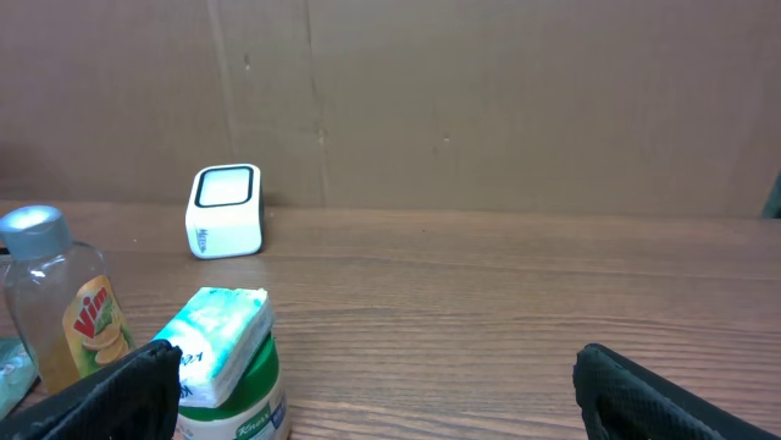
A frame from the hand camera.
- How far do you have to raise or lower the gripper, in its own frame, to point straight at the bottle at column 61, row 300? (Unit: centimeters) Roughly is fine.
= down: 8
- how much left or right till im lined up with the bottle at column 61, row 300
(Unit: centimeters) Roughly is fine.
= left: 21
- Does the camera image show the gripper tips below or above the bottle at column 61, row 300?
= below
